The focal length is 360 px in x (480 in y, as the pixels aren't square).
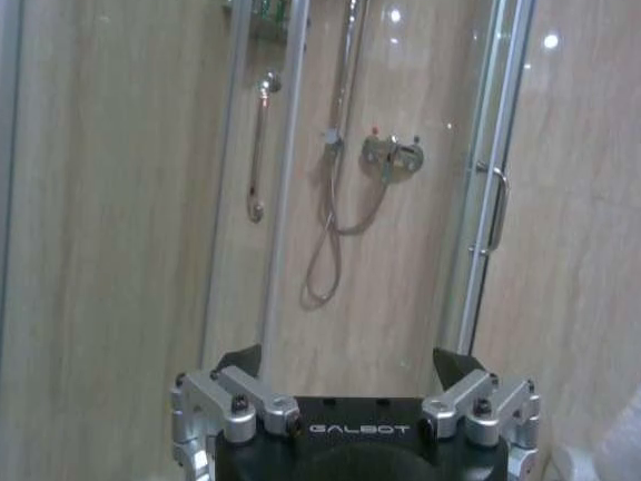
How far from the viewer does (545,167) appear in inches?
43.01

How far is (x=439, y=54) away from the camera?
105.6 centimetres

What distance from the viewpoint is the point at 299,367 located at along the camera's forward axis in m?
1.18

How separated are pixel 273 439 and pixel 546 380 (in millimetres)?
1288

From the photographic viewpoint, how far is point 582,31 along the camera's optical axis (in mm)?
1032

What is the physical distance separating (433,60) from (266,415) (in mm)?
1090

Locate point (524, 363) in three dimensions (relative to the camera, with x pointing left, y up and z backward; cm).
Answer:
(-65.9, -29.8, -114.3)

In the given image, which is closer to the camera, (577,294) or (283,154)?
(283,154)

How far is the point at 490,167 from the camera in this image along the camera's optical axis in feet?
2.52

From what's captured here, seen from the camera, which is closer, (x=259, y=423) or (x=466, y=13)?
(x=259, y=423)

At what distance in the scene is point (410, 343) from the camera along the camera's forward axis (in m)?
1.14

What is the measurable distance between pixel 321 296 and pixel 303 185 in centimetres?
28.1

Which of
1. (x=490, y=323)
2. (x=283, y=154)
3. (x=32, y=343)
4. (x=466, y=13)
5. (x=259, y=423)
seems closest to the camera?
(x=259, y=423)

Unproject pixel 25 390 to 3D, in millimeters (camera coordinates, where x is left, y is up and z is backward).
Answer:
(463, -176, -575)

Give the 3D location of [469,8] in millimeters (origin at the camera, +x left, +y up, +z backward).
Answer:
(-423, 495, -1006)

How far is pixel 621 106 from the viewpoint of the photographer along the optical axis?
3.393 ft

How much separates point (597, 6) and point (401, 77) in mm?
577

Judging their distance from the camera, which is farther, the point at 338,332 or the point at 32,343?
the point at 338,332

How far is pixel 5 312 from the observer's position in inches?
21.93

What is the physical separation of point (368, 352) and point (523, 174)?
0.65 meters

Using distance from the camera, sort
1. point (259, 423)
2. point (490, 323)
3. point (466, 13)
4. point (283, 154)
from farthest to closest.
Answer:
point (490, 323), point (466, 13), point (283, 154), point (259, 423)

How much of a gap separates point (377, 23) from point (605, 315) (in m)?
0.97

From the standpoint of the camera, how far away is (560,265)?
3.642ft
